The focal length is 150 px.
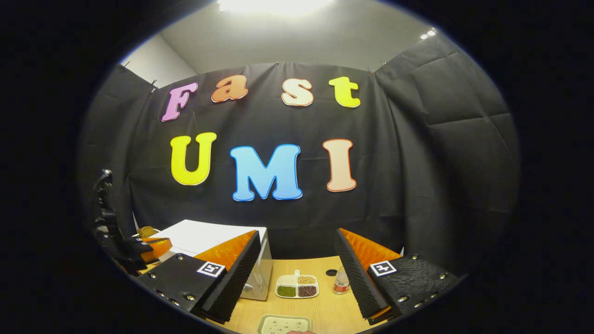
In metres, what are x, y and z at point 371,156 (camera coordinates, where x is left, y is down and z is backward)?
(-0.406, -0.088, -0.745)

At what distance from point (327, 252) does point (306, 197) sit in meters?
0.400

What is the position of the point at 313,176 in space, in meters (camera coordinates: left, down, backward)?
(-0.079, 0.036, -0.728)

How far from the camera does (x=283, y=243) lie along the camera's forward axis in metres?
0.699

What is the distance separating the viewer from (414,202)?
52.8cm

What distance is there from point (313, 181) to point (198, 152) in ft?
2.114

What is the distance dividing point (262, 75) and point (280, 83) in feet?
0.456

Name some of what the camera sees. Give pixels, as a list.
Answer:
- microwave oven [209, 236]
- small pale tray [284, 324]
- bottle [341, 280]

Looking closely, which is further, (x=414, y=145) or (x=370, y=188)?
(x=370, y=188)

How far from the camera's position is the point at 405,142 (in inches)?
23.18

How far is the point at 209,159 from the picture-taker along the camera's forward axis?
2.219 feet

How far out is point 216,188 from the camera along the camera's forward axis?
2.220ft

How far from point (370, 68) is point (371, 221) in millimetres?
1269

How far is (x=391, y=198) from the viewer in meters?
0.668

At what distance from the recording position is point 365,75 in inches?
31.20

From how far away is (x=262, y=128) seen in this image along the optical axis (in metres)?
0.715

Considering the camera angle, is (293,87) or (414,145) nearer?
(414,145)
